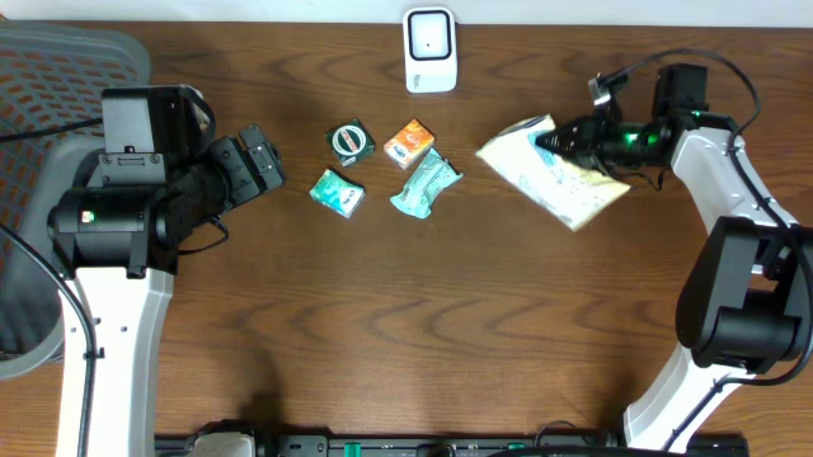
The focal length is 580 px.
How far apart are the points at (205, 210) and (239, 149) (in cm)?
7.5
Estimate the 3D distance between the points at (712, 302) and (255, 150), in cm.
44.7
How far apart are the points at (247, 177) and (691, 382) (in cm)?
47.8
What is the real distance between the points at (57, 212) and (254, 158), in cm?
21.1
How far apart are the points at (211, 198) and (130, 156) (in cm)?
9.8
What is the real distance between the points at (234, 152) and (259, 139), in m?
0.03
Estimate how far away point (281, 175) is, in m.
0.59
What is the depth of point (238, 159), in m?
0.57
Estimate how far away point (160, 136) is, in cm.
46.7
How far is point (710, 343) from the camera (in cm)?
50.4
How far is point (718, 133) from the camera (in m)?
0.63
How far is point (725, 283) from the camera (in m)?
0.49
